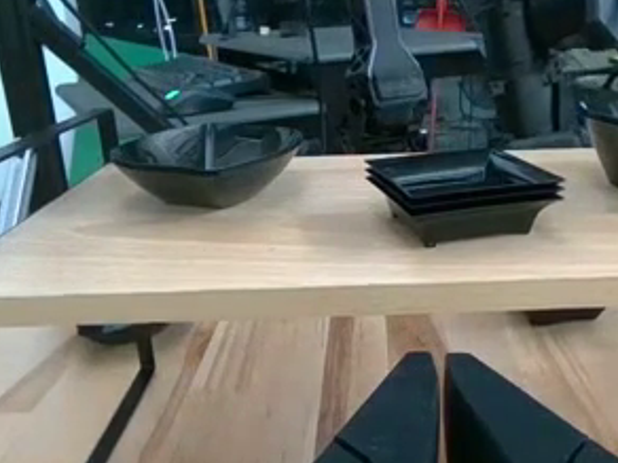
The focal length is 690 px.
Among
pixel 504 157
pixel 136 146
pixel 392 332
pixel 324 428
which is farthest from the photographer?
pixel 392 332

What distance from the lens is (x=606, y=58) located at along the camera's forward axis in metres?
0.56

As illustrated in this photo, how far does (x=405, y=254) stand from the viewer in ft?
0.84

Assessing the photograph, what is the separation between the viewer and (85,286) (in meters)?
0.25

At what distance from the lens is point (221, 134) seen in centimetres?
38.0

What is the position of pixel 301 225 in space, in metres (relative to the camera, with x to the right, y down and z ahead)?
(-0.002, -0.002, 0.296)

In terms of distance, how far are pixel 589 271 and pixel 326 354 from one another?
11.32 inches

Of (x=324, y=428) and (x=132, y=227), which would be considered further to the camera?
(x=324, y=428)

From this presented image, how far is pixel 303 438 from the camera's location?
1.326ft

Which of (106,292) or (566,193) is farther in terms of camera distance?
(566,193)

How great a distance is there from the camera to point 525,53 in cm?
52.6

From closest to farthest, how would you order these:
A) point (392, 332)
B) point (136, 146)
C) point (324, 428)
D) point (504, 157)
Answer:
point (504, 157) < point (136, 146) < point (324, 428) < point (392, 332)

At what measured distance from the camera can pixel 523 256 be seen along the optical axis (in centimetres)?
24.8

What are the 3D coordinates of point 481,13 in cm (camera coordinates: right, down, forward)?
(13.8, -17.3, 54.2)

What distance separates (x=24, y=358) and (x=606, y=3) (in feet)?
1.63

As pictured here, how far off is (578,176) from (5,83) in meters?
0.61

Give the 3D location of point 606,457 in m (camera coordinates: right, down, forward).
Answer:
(0.030, 0.023, 0.065)

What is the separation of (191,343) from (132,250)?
0.844 feet

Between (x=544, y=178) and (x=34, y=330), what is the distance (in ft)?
1.47

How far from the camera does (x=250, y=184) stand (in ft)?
1.08

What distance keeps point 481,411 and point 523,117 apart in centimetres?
48.5

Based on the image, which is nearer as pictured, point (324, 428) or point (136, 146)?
point (136, 146)

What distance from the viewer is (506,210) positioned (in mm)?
264
